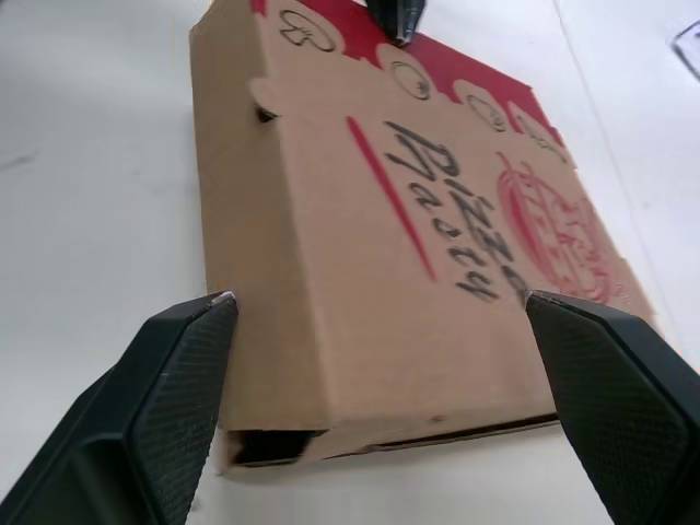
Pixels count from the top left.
Input: More than 220 millimeters between the camera and the spot at (362, 256)? Answer yes or no.
Output: no
Input: Of the spot at (648, 354) and the spot at (223, 376), is the latter farther from the camera? Answer yes or no.
Output: yes
Input: How far into the scene is the spot at (685, 39), counting from the camera? Answer in a sentence.
Output: The spot at (685, 39) sits 554 millimeters from the camera.
Input: Which is further off, the spot at (249, 427) or the spot at (520, 165)? Answer in a sentence.
Output: In this photo, of the spot at (249, 427) and the spot at (520, 165), the more distant one is the spot at (520, 165).
Input: please estimate depth for the spot at (498, 144)
Answer in a sentence.
Output: Along the camera's viewing axis, the spot at (498, 144) is 190 millimeters out.
Input: Give an estimate of the distance between the spot at (520, 165) and the spot at (249, 427). Answer in a sentence.
Output: In the real scene, the spot at (520, 165) and the spot at (249, 427) are separated by 162 millimeters, point to point.
